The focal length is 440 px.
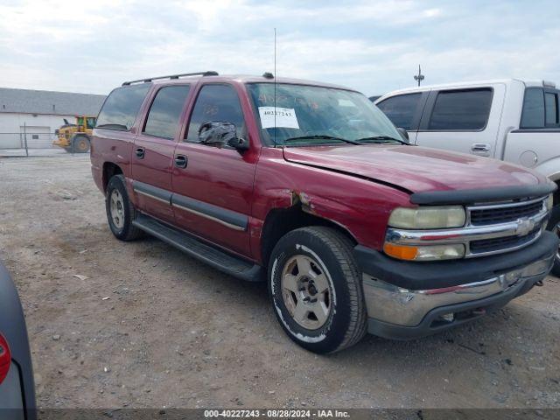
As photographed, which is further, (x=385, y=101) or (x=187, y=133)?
(x=385, y=101)

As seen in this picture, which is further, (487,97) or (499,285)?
(487,97)

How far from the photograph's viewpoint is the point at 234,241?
3.54 meters

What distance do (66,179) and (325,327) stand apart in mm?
10827

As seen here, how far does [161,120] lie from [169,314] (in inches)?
81.7

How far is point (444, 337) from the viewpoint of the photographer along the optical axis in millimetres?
3223

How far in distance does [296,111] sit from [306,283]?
4.74ft

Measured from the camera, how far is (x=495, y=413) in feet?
7.89

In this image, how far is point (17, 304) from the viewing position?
1594mm

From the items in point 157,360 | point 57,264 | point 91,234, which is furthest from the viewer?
point 91,234

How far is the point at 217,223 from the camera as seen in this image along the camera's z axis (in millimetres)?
3633

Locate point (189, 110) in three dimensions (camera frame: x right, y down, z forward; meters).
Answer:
(-0.85, -0.93, 4.13)

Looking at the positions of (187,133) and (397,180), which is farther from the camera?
(187,133)

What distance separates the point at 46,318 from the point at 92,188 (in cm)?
734

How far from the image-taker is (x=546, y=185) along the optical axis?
2.94 metres

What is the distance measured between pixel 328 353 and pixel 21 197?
8.04 m

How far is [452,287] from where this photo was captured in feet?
7.79

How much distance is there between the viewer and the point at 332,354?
2932mm

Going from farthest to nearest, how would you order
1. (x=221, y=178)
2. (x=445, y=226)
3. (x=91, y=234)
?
(x=91, y=234)
(x=221, y=178)
(x=445, y=226)

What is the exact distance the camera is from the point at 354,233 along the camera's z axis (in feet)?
8.45

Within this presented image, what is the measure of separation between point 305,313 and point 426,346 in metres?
0.91

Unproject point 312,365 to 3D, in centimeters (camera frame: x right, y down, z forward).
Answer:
(21, 100, 284)

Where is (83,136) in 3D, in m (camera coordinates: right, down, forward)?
(-11.85, -4.46, 26.53)
